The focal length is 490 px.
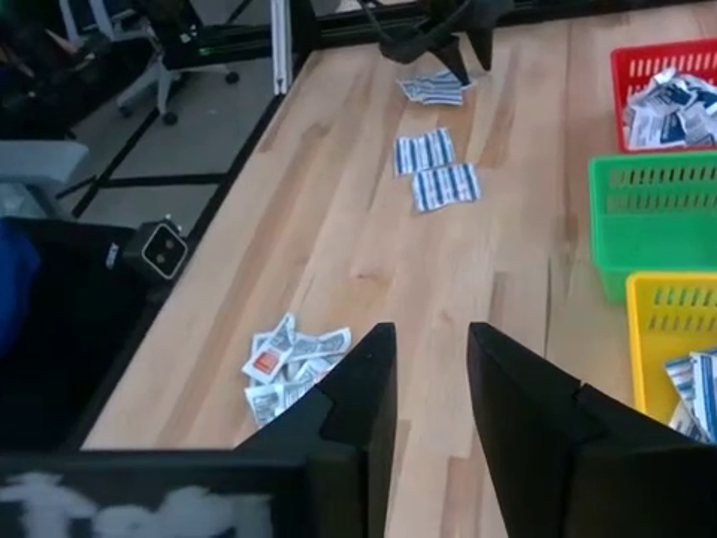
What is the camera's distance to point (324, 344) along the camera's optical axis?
39.7 cm

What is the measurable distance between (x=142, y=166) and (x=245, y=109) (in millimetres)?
566

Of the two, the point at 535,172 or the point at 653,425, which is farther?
the point at 535,172

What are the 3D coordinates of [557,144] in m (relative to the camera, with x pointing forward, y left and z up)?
(0.470, -0.200, 0.125)

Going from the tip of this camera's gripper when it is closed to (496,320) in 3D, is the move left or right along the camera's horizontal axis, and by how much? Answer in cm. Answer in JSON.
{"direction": "right", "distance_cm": 8.9}

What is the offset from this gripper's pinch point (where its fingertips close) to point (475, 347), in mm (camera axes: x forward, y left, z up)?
(-13, -4, 2)

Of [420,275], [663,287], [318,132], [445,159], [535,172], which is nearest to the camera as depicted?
[663,287]

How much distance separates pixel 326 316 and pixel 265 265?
0.326 ft

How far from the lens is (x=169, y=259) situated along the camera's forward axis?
50.0 centimetres

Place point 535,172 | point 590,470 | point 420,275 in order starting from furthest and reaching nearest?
1. point 535,172
2. point 420,275
3. point 590,470

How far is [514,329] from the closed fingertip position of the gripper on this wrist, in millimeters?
275

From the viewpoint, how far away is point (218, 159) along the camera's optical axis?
2261mm

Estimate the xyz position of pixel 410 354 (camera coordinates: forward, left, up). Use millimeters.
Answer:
(378, -41, -67)

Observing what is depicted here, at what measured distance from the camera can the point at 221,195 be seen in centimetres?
58.5

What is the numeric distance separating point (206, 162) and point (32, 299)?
4.897 ft

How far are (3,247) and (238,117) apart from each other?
1.76 m

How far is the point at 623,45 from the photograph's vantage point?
1.763 feet

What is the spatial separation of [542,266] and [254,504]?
0.39m

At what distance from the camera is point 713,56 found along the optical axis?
1.367 feet

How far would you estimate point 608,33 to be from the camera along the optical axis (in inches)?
22.07

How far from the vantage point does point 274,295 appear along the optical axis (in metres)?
0.46

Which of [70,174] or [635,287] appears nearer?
[635,287]

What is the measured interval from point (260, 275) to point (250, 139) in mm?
243

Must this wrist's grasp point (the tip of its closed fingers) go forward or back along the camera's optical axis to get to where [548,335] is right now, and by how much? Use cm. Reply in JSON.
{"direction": "forward", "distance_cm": 24.3}

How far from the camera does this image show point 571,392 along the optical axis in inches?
2.74

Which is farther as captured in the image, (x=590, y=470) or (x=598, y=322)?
(x=598, y=322)

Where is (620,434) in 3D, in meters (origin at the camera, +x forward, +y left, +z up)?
(0.058, -0.033, -0.020)
